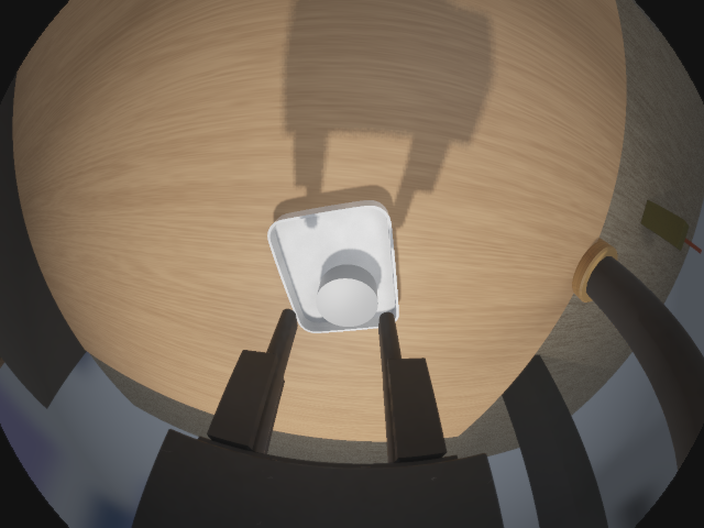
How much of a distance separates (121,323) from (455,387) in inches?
25.48

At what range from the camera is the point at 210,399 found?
0.416 metres

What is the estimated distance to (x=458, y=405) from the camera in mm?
372

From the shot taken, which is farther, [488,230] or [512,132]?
[488,230]

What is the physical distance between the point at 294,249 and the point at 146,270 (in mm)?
230

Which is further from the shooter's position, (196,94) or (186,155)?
(186,155)

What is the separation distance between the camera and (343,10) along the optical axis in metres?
0.114

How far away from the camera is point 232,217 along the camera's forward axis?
207 millimetres

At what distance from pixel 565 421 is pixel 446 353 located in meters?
1.668

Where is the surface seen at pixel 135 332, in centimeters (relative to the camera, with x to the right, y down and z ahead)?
(-42.5, 13.5, 32.3)

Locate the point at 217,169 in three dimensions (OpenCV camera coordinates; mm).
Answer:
(-123, -86, 184)

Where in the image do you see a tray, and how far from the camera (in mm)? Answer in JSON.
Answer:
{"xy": [331, 249], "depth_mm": 218}

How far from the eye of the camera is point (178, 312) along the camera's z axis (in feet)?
0.915

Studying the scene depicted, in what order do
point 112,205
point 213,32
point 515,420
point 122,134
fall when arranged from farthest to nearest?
point 515,420, point 112,205, point 122,134, point 213,32

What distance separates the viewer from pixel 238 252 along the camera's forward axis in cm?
22.6

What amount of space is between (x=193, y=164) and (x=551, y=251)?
390 millimetres

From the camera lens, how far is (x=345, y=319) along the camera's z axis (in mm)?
227

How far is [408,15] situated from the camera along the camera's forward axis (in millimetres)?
114

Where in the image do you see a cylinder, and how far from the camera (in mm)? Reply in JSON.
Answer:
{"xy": [347, 296], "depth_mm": 213}
